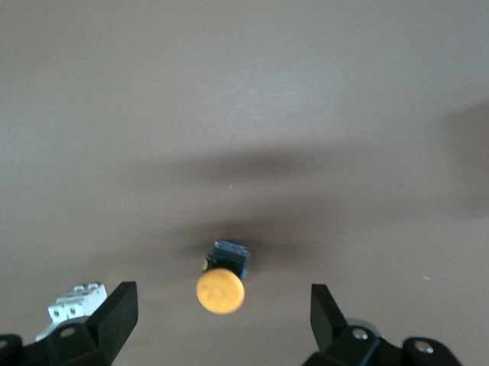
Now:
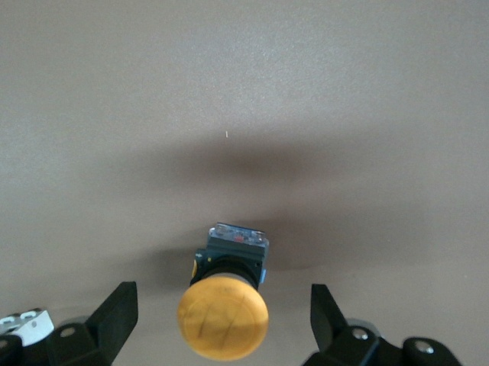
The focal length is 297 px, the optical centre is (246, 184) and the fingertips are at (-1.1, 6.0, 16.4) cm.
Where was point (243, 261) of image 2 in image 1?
[233, 263]
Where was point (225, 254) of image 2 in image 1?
[223, 258]
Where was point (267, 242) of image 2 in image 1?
[248, 254]
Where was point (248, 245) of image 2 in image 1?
[237, 254]
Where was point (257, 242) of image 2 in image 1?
[242, 253]
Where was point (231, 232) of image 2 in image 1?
[227, 245]
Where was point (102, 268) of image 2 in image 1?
[143, 252]
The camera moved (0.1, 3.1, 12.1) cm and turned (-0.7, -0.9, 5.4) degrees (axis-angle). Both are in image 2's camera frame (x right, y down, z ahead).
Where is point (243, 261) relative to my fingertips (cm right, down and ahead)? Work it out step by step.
Same point in image 1: (233, 263)
Lens distortion: small
With the camera's turn undone = (233, 263) rotated by (0.7, 0.9, -5.4) degrees = (245, 260)
Parallax in x = 245 - 243 = 2 px, too small to triangulate
Estimated depth ≈ 15.5 cm
Right of the camera = (x - centre x) × depth / focal length = (243 - 246) × 15.5 / 297 = -0.2 cm
Down from the camera = (y - centre y) × depth / focal length = (261 - 184) × 15.5 / 297 = 4.0 cm
Offset = (right, down, depth) - fingertips = (-0.2, 4.0, 15.5) - (-1.1, 6.0, 16.4) = (0.9, -2.0, -0.9) cm
If I closed now, would that point be between the fingertips? no
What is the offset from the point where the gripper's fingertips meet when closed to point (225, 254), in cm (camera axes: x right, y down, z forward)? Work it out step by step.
Same point in image 1: (223, 258)
Lens distortion: small, but the shift is too small to rely on once the turn is undone
Estimated depth ≈ 15.8 cm
Right of the camera = (x - centre x) × depth / focal length = (225 - 246) × 15.8 / 297 = -1.1 cm
Down from the camera = (y - centre y) × depth / focal length = (254 - 184) × 15.8 / 297 = 3.7 cm
Offset = (right, down, depth) - fingertips = (-1.1, 3.7, 15.8) - (-1.1, 6.0, 16.4) = (0.0, -2.3, -0.6) cm
If I closed now, would that point be between the fingertips? no
